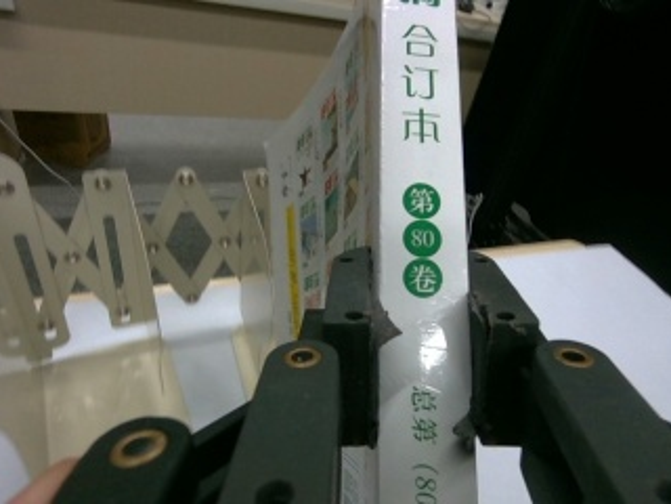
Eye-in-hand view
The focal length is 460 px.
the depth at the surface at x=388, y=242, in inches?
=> 3.7in
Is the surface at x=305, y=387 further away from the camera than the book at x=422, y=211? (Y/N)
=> N
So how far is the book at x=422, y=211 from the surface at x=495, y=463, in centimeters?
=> 31.2cm
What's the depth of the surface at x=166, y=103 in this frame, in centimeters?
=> 144.4cm
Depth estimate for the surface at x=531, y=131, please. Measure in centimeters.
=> 143.3cm
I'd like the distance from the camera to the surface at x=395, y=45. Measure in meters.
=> 0.109m
